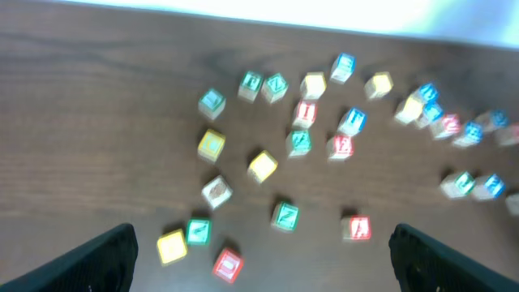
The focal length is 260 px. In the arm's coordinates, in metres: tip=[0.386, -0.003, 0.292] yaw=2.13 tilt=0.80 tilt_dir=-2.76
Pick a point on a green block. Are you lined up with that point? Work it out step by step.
Green block: at (199, 225)
Spot straight below the gripper: (221, 237)
Gap right in the picture ≈ -0.031 m
Gap up in the picture ≈ 0.014 m
Picture right, in the arm's axes = (cos(yaw), sin(yaw)) = (cos(2.13), sin(2.13)) = (-0.531, 0.848)
Picture up, in the arm's axes = (-sin(yaw), cos(yaw)) = (-0.848, -0.531)
Move = gap right × picture right + gap up × picture up = -0.031 × (-0.531, 0.848) + 0.014 × (-0.848, -0.531) = (0.005, -0.034) m
Goal = tip + move = (0.386, -0.003) + (0.005, -0.034) = (0.391, -0.037) m
Length of the move = √(0.005² + (-0.034)²) = 0.034 m
Lined up (within 0.02 m)? 0.034 ≥ 0.02, so no
